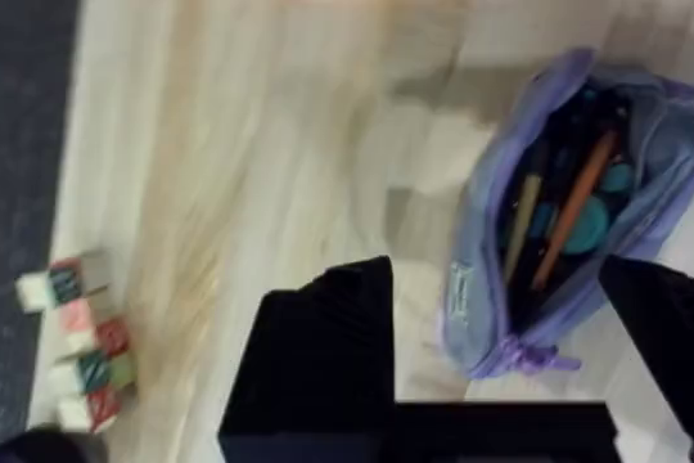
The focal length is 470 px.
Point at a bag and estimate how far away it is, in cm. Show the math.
Pixel: (499, 341)
Edges: (464, 371), (652, 75)
Size in pixels = √((652 − 464)² + (371 − 75)²) = 351 px
Physical size ≈ 20.3 cm
Depth = focal length × physical size / size in pixels = 470 × 20.3 / 351 = 27.2 cm
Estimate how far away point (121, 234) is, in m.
0.428
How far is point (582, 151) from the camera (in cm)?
28.9
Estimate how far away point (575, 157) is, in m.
0.289
